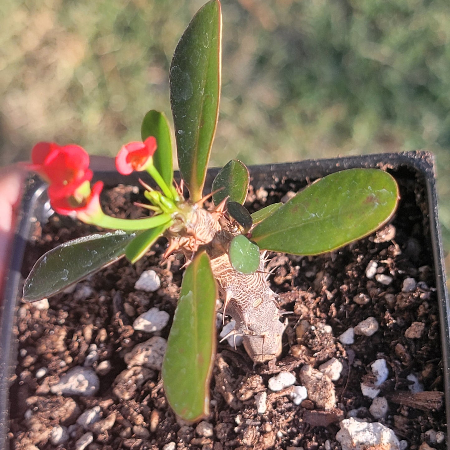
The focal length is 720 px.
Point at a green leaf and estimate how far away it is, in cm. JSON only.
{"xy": [191, 343], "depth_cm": 12.8}
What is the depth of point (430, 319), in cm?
18.0
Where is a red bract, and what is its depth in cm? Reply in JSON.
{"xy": [61, 167], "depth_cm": 11.9}
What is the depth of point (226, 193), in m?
0.159
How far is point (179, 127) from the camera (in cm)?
14.6
